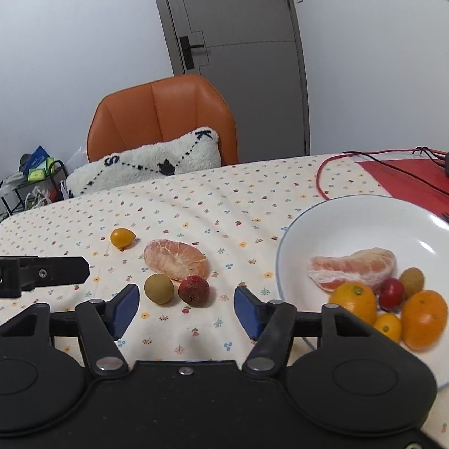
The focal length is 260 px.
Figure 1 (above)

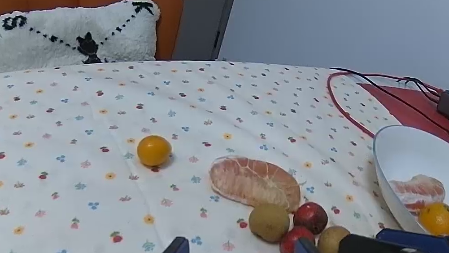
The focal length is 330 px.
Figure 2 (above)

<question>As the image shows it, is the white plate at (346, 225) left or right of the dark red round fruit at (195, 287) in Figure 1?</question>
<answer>right</answer>
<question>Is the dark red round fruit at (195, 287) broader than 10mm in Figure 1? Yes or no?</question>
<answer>yes</answer>
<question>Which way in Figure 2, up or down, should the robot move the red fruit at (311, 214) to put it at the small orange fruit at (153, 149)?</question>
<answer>up</answer>
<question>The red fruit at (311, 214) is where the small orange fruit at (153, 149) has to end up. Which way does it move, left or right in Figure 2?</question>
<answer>right</answer>
